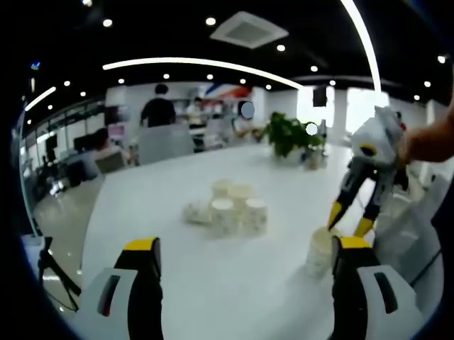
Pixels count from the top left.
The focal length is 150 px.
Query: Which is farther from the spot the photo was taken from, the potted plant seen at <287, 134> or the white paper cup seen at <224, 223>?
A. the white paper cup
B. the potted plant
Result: B.
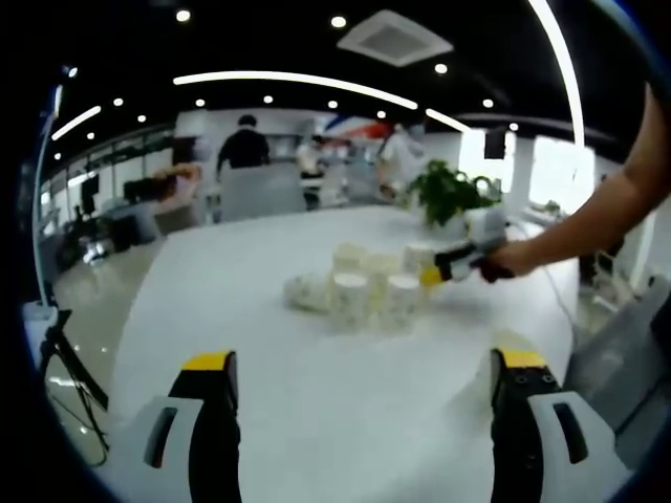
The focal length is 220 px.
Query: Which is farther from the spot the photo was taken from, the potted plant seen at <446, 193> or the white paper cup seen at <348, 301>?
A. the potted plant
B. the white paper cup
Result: A.
